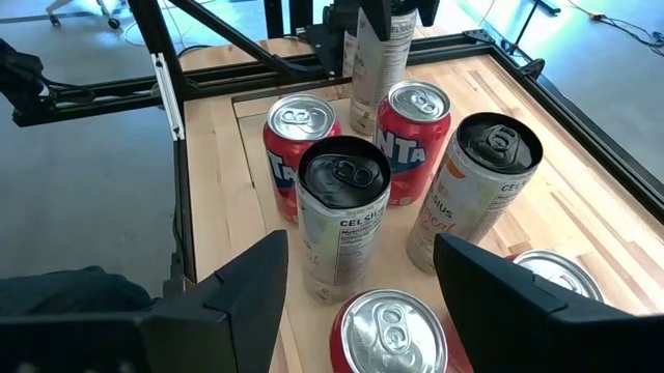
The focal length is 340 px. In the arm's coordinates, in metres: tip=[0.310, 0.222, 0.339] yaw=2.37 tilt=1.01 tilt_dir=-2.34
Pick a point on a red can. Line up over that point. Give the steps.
Red can: pixel (392, 332)
Spot straight below the gripper: (358, 318)
Offset right in the image ≈ 0.017 m
Offset up in the image ≈ -0.006 m
Image right, in the arm's axes = (cos(yaw), sin(yaw)) = (cos(2.37), sin(2.37)) = (-0.717, 0.697)
Image up, in the arm's axes = (-sin(yaw), cos(yaw)) = (-0.697, -0.717)
Move = offset right × image right + offset up × image up = 0.017 × (-0.717, 0.697) + (-0.006) × (-0.697, -0.717) = (-0.008, 0.016) m
Goal = tip + move = (0.310, 0.222) + (-0.008, 0.016) = (0.302, 0.238) m
Length of the move = √((-0.008)² + 0.016²) = 0.018 m
Lined up before moving (within 0.02 m)? 0.018 < 0.02, so yes
